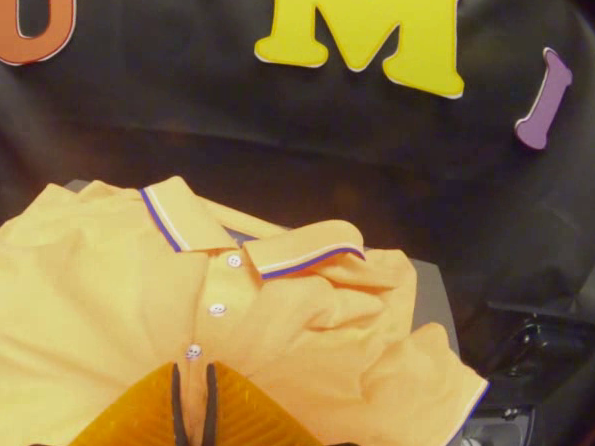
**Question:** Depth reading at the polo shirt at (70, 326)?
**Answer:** 5 in

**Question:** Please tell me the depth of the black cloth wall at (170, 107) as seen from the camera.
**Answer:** 21 in

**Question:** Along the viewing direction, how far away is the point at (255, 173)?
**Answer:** 24 in

